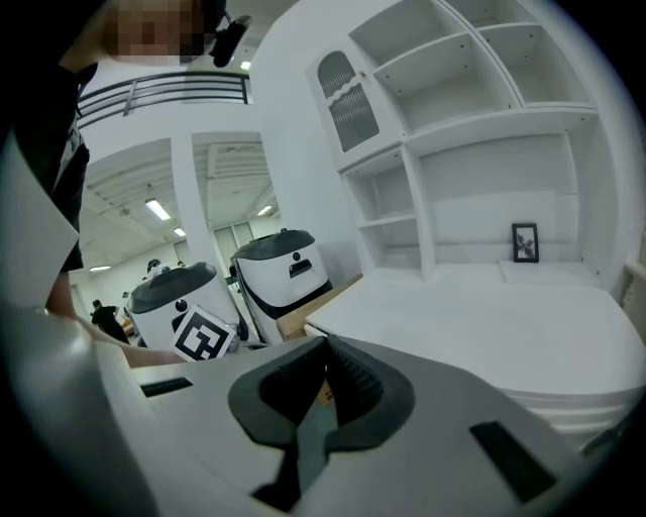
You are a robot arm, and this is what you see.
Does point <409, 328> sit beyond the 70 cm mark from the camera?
no
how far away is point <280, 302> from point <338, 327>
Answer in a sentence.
A straight line from point <338, 327> to point <280, 302> would be 54.2 cm long.
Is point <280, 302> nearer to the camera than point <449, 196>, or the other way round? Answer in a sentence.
Comparing point <449, 196> with point <280, 302>, the nearer to the camera is point <449, 196>.
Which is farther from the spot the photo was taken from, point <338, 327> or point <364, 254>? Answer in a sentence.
Of point <338, 327> and point <364, 254>, the one sitting further away is point <364, 254>.
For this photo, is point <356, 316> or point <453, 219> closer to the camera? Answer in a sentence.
From the camera's viewpoint, the closer of point <356, 316> and point <453, 219> is point <356, 316>.
